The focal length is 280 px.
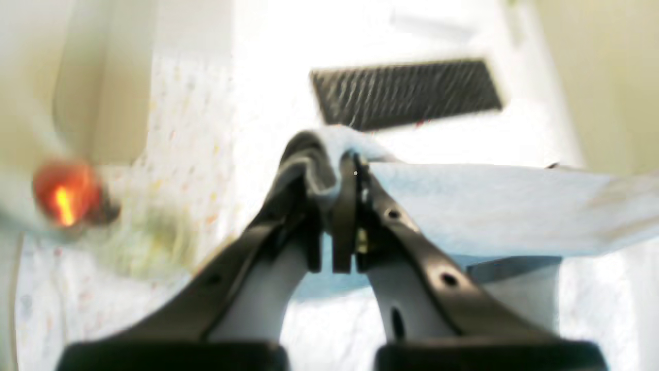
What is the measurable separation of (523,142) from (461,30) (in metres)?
0.299

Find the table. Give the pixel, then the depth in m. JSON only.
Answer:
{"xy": [180, 128], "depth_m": 0.414}

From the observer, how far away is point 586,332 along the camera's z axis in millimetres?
499

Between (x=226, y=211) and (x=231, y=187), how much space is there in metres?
0.036

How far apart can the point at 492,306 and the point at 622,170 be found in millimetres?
818

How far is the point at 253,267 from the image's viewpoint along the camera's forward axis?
0.222 ft

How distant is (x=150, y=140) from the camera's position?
398 mm

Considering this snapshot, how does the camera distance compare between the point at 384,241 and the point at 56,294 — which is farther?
the point at 56,294

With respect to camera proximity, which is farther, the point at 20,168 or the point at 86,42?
the point at 86,42

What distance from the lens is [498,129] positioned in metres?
0.561

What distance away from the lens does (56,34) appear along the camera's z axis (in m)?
0.416

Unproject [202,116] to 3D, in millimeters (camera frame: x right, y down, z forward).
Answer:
(-202, -111, 428)

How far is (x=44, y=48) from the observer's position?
15.95 inches

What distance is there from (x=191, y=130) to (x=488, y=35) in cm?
69.1

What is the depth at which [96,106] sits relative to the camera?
0.397m

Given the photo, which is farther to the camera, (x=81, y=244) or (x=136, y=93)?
(x=136, y=93)

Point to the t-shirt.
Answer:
(489,206)

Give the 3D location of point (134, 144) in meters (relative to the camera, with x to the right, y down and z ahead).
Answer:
(-0.281, -0.062, 0.391)

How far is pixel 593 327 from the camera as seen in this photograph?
505mm

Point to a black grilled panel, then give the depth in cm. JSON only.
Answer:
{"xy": [407, 93], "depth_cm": 53.9}
